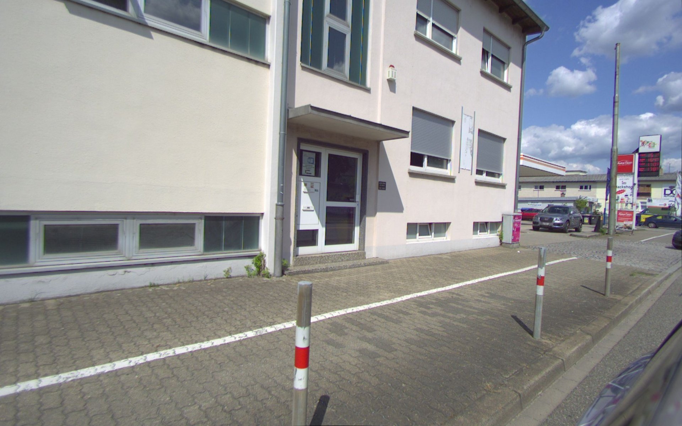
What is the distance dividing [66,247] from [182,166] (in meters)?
1.69

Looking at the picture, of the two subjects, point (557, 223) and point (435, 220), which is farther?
point (557, 223)

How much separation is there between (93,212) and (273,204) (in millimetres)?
2500

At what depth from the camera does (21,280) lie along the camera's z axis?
3.99m

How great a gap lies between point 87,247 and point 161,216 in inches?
36.4

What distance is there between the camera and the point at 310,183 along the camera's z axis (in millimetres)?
6822

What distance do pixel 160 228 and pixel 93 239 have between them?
2.94ft

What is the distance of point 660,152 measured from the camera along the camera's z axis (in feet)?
90.3

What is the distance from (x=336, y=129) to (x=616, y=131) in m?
21.6

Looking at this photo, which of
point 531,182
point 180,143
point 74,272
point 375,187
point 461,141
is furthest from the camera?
point 531,182

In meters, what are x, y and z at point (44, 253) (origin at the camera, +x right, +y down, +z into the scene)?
(-3.45, 0.51, 4.17)

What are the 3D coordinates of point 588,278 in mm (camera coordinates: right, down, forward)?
(5094, 1348, 7134)

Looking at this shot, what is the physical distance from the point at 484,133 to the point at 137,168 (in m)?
9.73

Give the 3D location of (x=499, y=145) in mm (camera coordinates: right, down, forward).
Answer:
(5435, -2033, 11730)

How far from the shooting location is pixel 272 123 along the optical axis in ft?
19.3

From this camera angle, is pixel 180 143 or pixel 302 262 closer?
pixel 180 143

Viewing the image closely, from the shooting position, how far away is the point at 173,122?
5004mm

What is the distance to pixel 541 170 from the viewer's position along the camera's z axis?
27941 millimetres

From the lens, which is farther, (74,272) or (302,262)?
(302,262)

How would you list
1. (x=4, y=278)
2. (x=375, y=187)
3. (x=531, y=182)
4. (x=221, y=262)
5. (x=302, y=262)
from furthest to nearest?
(x=531, y=182)
(x=375, y=187)
(x=302, y=262)
(x=221, y=262)
(x=4, y=278)

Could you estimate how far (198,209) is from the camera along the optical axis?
5283mm

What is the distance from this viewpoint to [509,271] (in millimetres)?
7431

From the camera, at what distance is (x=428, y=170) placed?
9.14 m
